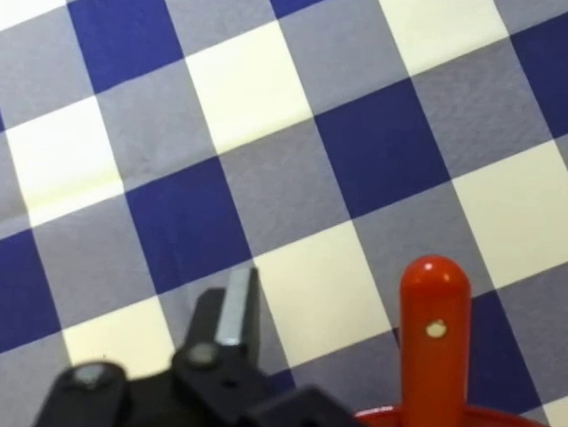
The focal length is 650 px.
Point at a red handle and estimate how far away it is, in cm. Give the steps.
Location: (435, 295)
Edge pixels: (401, 344), (468, 344)
Apparent span = 468 - 401 = 67 px
Physical span: about 1.7 cm
Distance from the camera = focal length * physical span / apparent span = 650 * 1.7 / 67 = 16.5 cm
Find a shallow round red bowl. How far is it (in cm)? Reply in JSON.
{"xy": [494, 425], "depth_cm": 18.2}
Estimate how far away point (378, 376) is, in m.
0.24
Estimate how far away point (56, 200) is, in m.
0.27
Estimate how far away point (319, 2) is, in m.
0.26
